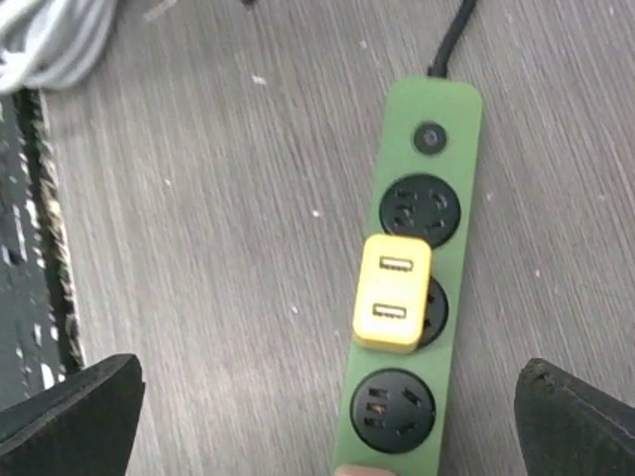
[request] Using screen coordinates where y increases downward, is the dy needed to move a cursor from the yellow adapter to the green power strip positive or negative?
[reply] Negative
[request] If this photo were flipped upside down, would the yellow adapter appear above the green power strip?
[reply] Yes
